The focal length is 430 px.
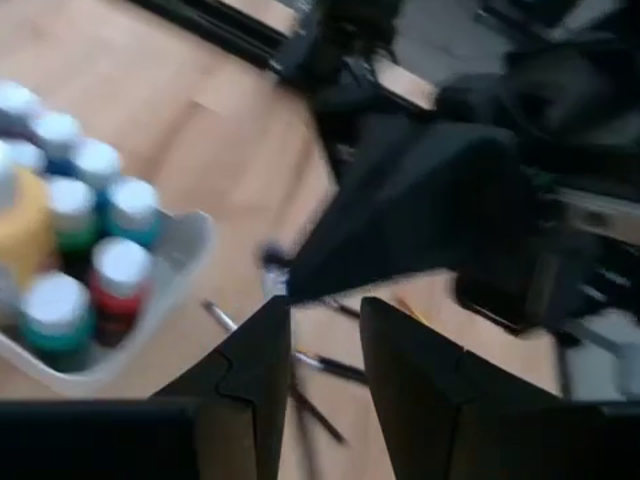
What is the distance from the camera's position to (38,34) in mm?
437

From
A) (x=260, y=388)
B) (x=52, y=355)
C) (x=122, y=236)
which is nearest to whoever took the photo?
(x=260, y=388)

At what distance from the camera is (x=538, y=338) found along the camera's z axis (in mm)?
483

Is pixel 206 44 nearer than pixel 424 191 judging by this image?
No

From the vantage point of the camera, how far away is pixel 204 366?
0.225 ft

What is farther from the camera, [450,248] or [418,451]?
[450,248]

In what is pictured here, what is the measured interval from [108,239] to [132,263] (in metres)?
0.051

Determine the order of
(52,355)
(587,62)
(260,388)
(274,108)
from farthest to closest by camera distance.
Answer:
(274,108) > (52,355) > (587,62) > (260,388)

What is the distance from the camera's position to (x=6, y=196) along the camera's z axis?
0.174 metres

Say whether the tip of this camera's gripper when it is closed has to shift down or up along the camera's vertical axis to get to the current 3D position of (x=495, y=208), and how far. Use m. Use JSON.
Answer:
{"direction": "up", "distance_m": 0.030}

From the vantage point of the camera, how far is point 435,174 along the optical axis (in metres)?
0.135

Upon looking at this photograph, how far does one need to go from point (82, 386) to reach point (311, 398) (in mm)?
170

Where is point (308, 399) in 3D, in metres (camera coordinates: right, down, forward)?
(-0.009, 0.125, 0.338)

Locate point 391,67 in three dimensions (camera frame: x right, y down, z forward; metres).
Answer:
(0.110, -0.269, 0.682)

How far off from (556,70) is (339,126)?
9.9cm

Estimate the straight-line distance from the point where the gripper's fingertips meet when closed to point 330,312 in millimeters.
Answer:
285

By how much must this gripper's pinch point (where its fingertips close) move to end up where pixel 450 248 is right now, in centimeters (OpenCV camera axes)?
(4.2, -1.7, 4.2)

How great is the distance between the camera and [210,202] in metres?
0.407

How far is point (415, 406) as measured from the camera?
73 mm

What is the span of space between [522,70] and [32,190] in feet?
0.705

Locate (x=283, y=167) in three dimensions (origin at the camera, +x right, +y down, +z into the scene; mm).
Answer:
(-41, -80, 473)

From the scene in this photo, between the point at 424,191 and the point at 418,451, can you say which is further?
the point at 424,191

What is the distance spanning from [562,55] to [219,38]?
47.4 cm

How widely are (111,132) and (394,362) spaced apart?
0.409 metres

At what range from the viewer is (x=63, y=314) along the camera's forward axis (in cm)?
20.4

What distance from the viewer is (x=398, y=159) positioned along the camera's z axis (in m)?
0.150

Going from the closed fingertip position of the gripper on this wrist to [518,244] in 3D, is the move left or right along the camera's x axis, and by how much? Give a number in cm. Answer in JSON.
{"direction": "right", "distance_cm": 6.1}
